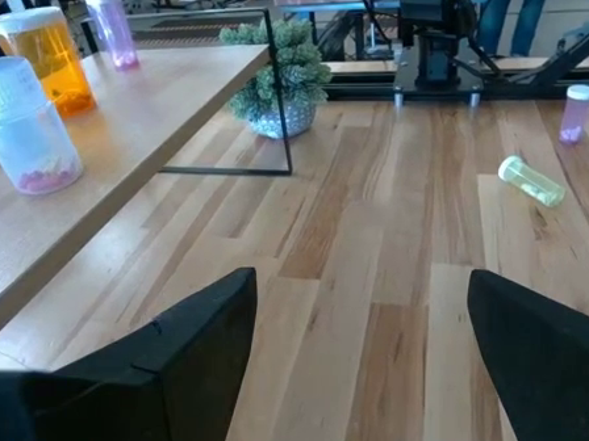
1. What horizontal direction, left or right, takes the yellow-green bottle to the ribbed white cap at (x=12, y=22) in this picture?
Left
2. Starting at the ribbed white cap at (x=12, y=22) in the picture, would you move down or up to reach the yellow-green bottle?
Down
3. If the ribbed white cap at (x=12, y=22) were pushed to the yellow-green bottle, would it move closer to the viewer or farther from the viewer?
Farther
